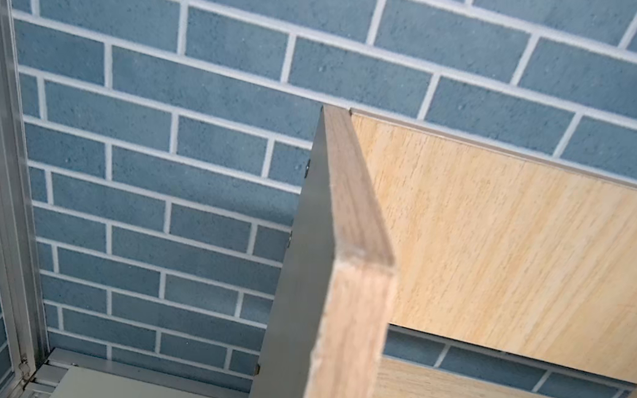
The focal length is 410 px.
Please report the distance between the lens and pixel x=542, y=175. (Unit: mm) 178 mm
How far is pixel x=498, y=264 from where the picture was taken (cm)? 19.1 cm
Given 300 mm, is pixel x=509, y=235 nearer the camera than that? Yes
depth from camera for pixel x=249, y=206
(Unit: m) 0.423 m
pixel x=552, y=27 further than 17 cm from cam Yes
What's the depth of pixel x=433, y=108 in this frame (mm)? 390 mm
